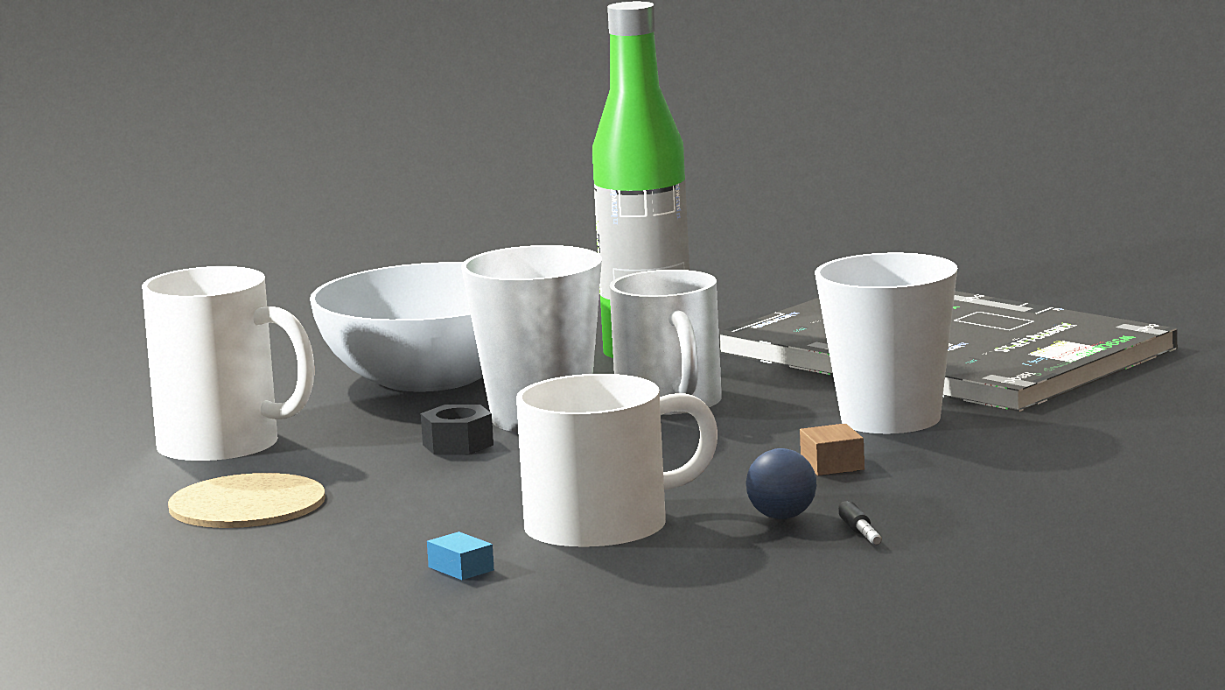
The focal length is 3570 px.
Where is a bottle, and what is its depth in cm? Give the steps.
Location: (637, 163)
Edges: (594, 181), (684, 176)
Span in the image = √((684 − 594)² + (181 − 176)²) = 90 px
Actual span ≈ 5.9 cm
Distance from the camera = focal length × actual span ÷ span in the image = 3570 × 5.9 ÷ 90 = 234.0 cm
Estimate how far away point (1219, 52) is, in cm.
325.2
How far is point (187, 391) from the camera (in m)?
2.170
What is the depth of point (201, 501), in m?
2.087
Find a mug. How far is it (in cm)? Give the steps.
Location: (217, 362)
Edges: (222, 266), (239, 456)
Span in the image = √((239 − 222)² + (456 − 266)²) = 191 px
Actual span ≈ 12.4 cm
Distance from the camera = focal length × actual span ÷ span in the image = 3570 × 12.4 ÷ 191 = 231.8 cm
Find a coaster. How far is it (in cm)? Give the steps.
Location: (246, 500)
Edges: (169, 505), (323, 494)
Span in the image = √((323 − 169)² + (505 − 494)²) = 154 px
Actual span ≈ 9.0 cm
Distance from the camera = focal length × actual span ÷ span in the image = 3570 × 9.0 ÷ 154 = 208.6 cm
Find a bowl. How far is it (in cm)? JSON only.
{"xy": [402, 342], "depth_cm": 225.5}
